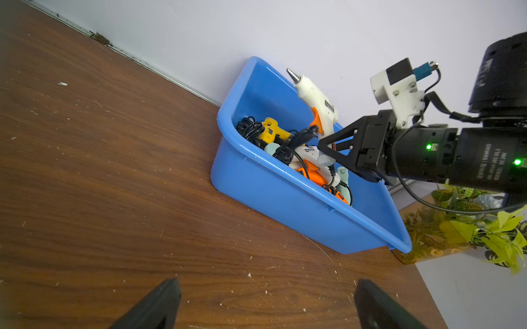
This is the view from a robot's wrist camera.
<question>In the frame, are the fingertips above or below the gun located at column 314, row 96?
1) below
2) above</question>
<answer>1) below</answer>
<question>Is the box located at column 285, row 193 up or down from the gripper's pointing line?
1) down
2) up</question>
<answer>1) down</answer>
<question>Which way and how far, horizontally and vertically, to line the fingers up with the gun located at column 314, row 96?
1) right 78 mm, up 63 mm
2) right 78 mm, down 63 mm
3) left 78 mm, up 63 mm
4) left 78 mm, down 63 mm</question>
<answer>1) right 78 mm, up 63 mm</answer>
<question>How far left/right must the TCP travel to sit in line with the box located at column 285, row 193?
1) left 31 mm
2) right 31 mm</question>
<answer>2) right 31 mm</answer>
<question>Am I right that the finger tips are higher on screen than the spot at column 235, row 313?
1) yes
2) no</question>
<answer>1) yes</answer>
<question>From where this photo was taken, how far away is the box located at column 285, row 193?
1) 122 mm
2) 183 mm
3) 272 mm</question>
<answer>3) 272 mm</answer>
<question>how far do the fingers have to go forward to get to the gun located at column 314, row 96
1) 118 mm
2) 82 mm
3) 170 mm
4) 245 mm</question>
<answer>4) 245 mm</answer>
